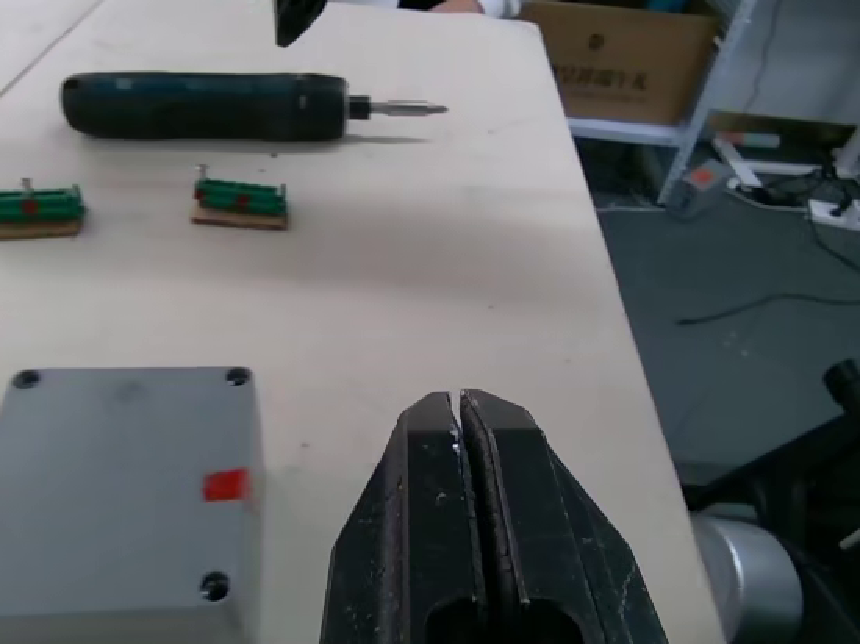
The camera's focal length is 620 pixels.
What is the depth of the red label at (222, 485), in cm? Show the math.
True span ≈ 1.2 cm
Edge pixels: (203, 487), (250, 483)
Span in the image = sqrt((250 - 203)^2 + (487 - 483)^2) = 47 px
Distance from the camera = focal length * true span / span in the image = 620 * 1.2 / 47 = 15.8 cm
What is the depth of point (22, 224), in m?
0.304
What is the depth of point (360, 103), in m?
0.389
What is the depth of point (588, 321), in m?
0.305
